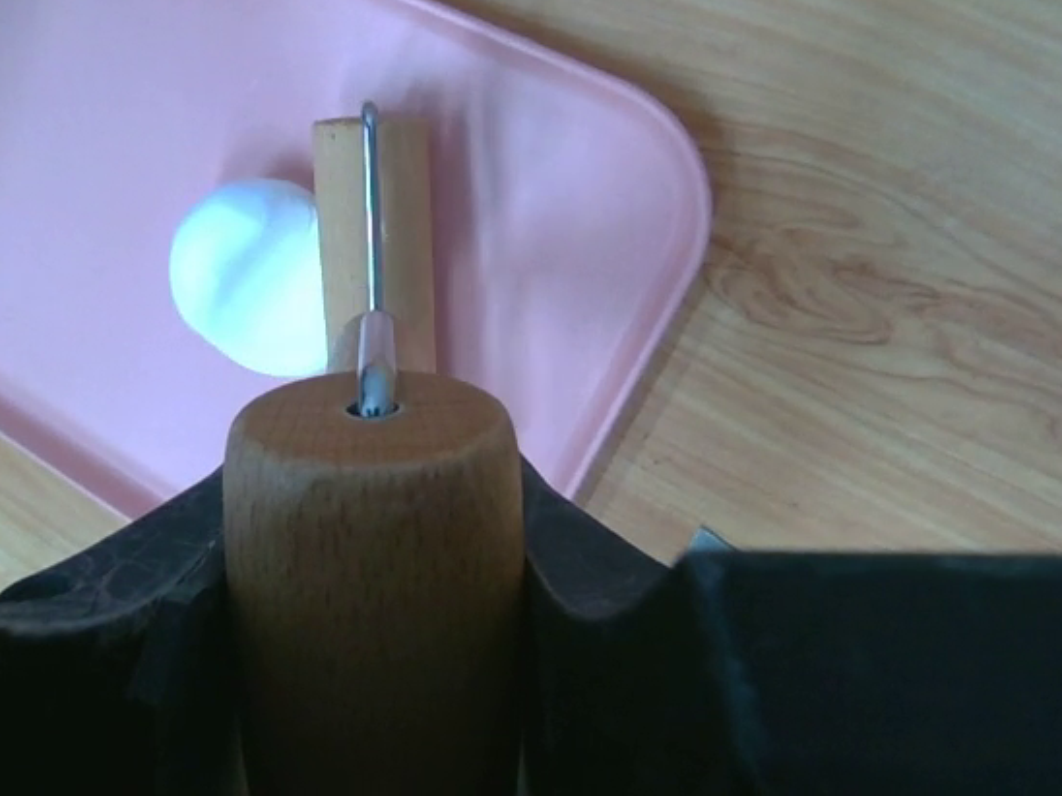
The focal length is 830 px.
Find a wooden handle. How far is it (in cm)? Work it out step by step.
Position in the image: (373, 514)
Edges: (228, 588), (521, 583)
Apparent size = sqrt((521 - 228)**2 + (588 - 583)**2) = 293 px
Actual size ~ 2.9 cm
Depth = focal length * actual size / apparent size = 830 * 2.9 / 293 = 8.2 cm
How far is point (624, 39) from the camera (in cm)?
20.2
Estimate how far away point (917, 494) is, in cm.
21.1
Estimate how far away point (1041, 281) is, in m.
0.184
